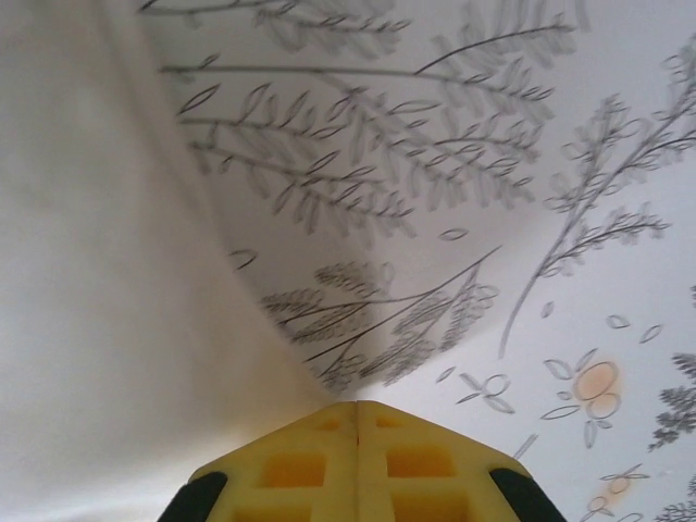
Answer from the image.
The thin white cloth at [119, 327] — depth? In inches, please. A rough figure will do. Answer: About 3 in
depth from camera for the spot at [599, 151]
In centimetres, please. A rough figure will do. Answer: About 9 cm
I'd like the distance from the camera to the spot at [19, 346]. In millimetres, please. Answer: About 85 mm
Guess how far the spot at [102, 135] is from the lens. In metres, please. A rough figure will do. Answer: About 0.08 m
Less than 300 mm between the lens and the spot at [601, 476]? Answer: Yes
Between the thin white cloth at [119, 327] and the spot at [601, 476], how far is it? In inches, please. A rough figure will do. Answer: About 6 in
